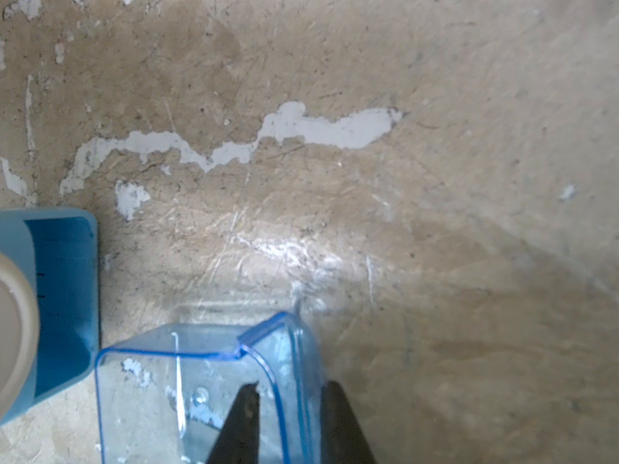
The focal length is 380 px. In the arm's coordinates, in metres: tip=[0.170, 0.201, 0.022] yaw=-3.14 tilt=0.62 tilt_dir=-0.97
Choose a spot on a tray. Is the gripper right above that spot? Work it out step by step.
Tray: pixel (160, 436)
Going straight down, the gripper lands at: (307, 378)
Error right in the image ≈ -0.055 m
Error up in the image ≈ -0.029 m
Image right, in the arm's axes = (cos(yaw), sin(yaw)) = (cos(-3.14), sin(-3.14)) = (-1.000, -0.002)
Image up, in the arm's axes = (-sin(yaw), cos(yaw)) = (0.002, -1.000)
Move = error right × image right + error up × image up = -0.055 × (-1.000, -0.002) + (-0.029) × (0.002, -1.000) = (0.055, 0.029) m
Goal = tip + move = (0.170, 0.201) + (0.055, 0.029) = (0.225, 0.230) m
Distance to move = √(0.055² + 0.029²) = 0.062 m
Lined up (within 0.02 m)? 0.062 ≥ 0.02, so no
